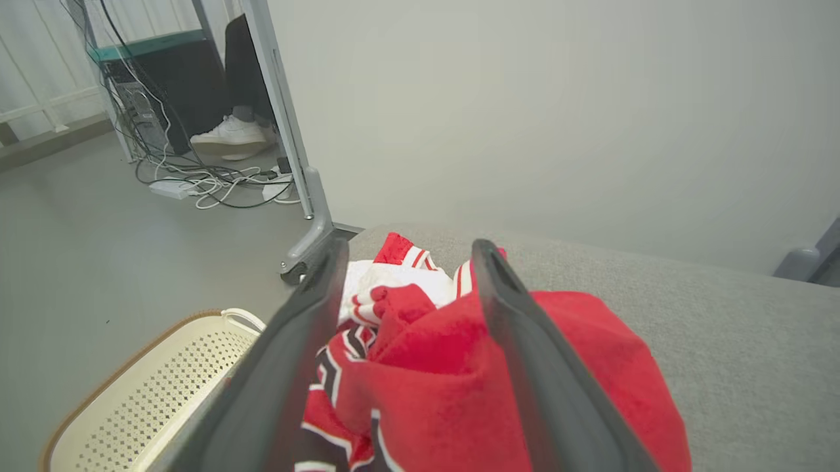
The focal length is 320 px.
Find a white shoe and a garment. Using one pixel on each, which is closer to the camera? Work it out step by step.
White shoe: pixel (237, 136), depth ≈ 127.3 cm
Garment: pixel (412, 404), depth ≈ 9.0 cm
Depths: 9.0 < 127.3
Closer to the camera: garment
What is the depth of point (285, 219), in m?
1.038
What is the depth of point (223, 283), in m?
0.832
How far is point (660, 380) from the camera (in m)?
0.137
